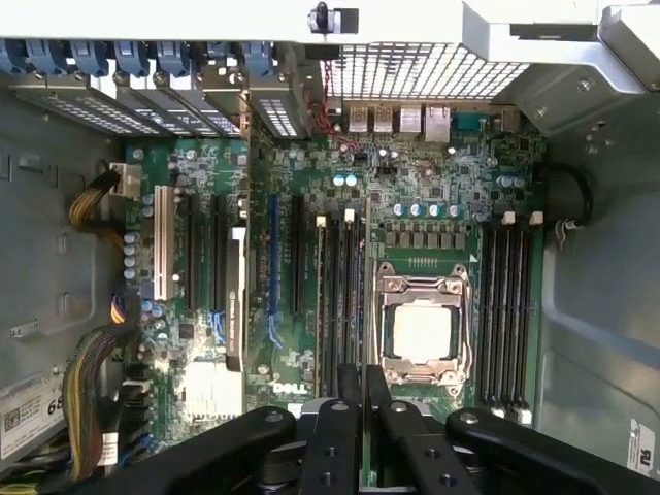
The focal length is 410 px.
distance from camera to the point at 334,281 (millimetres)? 309mm
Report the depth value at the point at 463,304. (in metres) 0.307m
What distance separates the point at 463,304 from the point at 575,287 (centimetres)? 7.6cm
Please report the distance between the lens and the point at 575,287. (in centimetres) 27.0cm
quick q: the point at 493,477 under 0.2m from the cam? yes
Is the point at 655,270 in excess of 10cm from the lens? yes
